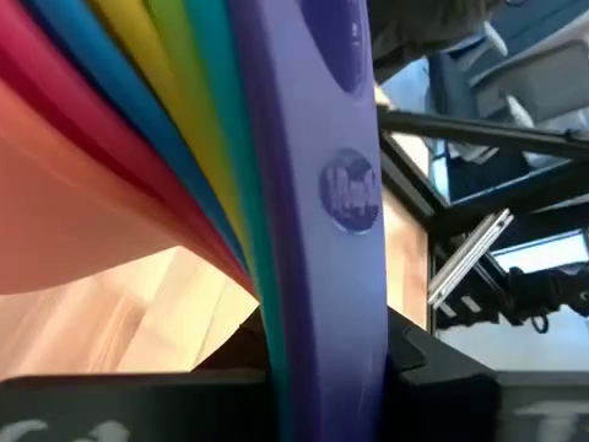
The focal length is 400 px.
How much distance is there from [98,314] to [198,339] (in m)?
0.069

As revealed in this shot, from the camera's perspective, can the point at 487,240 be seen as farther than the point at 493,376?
Yes

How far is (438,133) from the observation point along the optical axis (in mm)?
449

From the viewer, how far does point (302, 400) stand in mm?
53

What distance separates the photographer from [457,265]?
521 millimetres

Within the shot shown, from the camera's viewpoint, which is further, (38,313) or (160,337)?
(160,337)

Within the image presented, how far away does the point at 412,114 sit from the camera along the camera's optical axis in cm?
44.6

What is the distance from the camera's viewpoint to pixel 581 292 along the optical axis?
58.3 cm

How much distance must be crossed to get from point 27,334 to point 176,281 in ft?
0.308

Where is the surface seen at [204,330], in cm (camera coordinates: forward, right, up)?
(26.9, -6.2, -7.5)

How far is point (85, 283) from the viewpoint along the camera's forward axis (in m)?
0.220

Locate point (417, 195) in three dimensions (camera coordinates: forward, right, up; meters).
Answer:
(0.563, 0.171, 0.035)

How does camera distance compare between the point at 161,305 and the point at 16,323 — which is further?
the point at 161,305

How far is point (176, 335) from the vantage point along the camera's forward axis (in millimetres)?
252

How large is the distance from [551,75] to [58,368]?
2.463m

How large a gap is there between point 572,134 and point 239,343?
510 mm

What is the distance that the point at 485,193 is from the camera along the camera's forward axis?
0.539m

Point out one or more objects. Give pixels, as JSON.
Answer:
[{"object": "dark blue handle", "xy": [329, 184]}]
